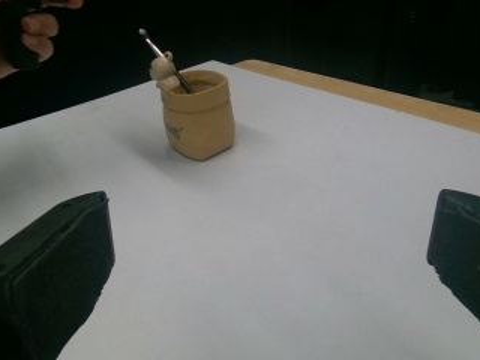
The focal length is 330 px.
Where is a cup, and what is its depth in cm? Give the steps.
Position in the image: (198, 111)
Edges: (163, 120), (232, 110)
Span in pixels = sqrt((232 - 163)^2 + (120 - 110)^2) = 70 px
Real span ≈ 7.4 cm
Distance = focal length * real span / span in pixels = 330 * 7.4 / 70 = 34.9 cm
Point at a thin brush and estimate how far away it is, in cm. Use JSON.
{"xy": [185, 84], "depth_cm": 35.6}
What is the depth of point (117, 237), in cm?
27.4
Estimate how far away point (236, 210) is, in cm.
28.9
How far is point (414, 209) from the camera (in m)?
0.271
